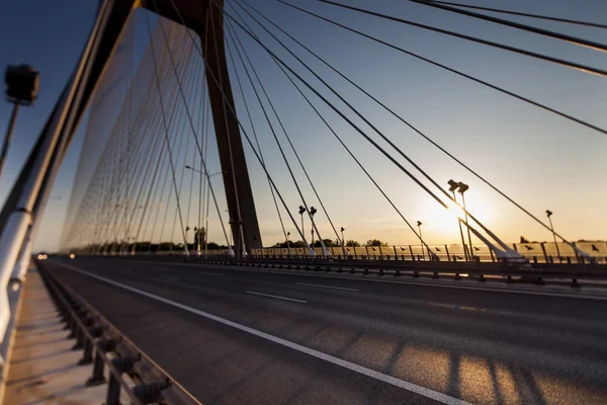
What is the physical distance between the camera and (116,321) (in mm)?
8945

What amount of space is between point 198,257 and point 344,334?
35.3 meters

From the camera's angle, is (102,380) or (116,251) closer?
(102,380)

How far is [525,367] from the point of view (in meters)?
4.53

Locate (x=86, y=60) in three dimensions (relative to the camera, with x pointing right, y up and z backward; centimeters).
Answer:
(-278, 182, -389)

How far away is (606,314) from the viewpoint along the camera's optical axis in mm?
7172

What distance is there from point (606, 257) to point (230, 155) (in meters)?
22.6

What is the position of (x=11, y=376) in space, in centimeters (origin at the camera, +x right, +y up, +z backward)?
(-455, -271, -473)

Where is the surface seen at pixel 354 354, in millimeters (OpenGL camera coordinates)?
(889, -2651, -5281)

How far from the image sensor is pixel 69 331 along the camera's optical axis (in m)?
7.54

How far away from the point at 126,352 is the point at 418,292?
1020cm

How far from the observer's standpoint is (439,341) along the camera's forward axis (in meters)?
5.75

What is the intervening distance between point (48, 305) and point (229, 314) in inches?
347

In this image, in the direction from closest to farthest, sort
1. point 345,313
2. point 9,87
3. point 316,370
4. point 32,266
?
point 9,87 → point 316,370 → point 345,313 → point 32,266

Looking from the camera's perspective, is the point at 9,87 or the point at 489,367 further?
the point at 489,367

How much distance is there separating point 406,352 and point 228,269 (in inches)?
844

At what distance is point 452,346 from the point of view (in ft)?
18.0

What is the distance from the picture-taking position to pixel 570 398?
364 cm

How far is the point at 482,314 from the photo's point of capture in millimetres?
7586

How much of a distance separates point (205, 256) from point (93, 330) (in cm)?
3596

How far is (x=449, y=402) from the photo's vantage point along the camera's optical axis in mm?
3639

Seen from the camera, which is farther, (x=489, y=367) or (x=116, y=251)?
(x=116, y=251)

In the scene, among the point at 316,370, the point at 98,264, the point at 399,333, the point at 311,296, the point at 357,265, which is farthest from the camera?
the point at 98,264
